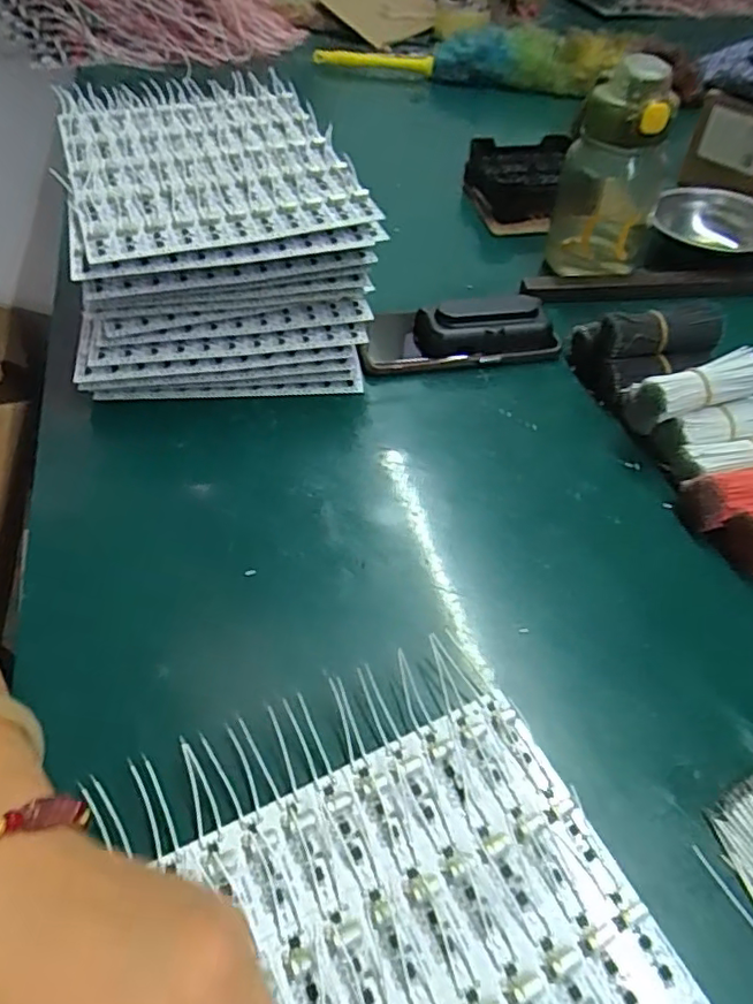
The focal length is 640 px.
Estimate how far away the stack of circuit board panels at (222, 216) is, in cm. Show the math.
Endpoints: (67, 235), (389, 237)
Real size: about 26.6 cm
Apparent size = sqrt((389 - 67)^2 + (237 - 235)^2) = 322 px
Depth = focal length * real size / apparent size = 640 * 26.6 / 322 = 52.9 cm
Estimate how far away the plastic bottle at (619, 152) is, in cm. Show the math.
Endpoints: (640, 52), (586, 278)
Real size: about 20.6 cm
Apparent size = sqrt((640 - 586)^2 + (278 - 52)^2) = 232 px
Depth = focal length * real size / apparent size = 640 * 20.6 / 232 = 56.8 cm
